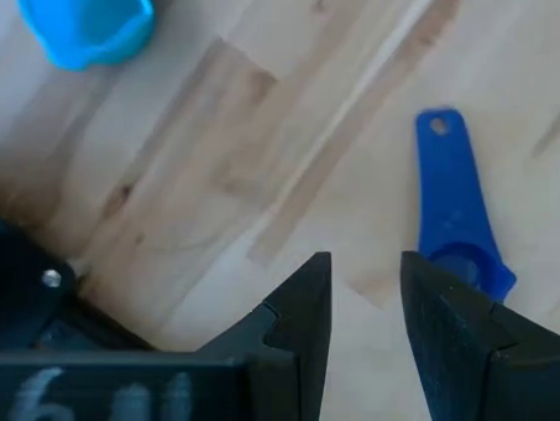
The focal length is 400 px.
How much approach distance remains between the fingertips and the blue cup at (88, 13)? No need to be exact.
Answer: 15 centimeters in the pointing direction.
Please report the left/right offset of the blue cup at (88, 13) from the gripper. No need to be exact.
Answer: From here, 15 centimeters to the left.
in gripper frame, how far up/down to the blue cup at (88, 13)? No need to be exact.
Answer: Shift 8 centimeters up.
